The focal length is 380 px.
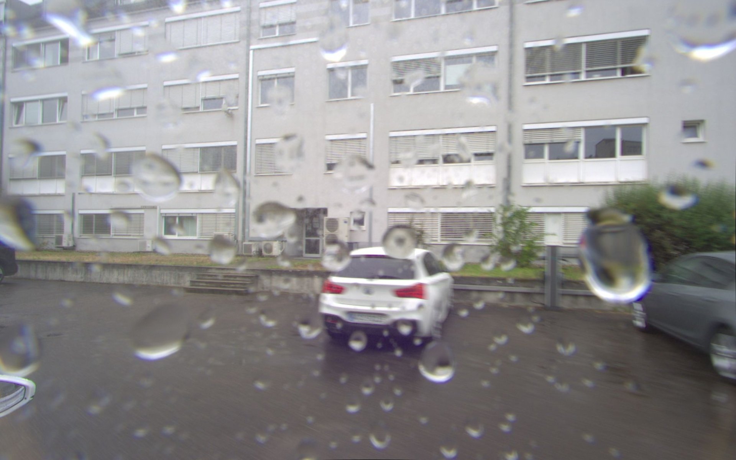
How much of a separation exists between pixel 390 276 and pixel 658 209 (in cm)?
817

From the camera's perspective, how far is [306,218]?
18.5 m

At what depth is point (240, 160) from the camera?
694 inches

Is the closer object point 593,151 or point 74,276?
point 74,276

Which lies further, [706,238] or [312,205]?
[312,205]

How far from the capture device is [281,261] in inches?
561

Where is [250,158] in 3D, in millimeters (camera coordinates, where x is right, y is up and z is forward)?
(-5468, 3491, 17390)

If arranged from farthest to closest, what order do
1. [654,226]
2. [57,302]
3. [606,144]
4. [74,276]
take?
[606,144] → [74,276] → [654,226] → [57,302]

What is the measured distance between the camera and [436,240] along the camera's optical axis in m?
15.3

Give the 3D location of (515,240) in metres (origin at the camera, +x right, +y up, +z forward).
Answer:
(4.89, -0.11, 12.48)

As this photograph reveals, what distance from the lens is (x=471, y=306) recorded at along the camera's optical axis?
915cm

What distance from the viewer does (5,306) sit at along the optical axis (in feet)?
26.2

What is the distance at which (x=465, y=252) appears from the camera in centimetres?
1493

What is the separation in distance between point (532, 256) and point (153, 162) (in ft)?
59.0

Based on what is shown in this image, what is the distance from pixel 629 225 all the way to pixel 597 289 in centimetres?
222

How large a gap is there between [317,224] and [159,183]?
822cm

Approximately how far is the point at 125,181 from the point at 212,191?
17.8 ft

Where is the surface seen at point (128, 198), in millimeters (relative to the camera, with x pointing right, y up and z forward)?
(-12270, 1902, 19293)

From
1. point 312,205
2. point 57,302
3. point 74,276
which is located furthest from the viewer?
point 312,205

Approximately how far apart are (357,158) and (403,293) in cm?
1175

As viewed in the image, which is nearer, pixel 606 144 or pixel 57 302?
pixel 57 302

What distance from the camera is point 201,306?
8.46 m

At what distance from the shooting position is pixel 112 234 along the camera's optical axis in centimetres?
1973
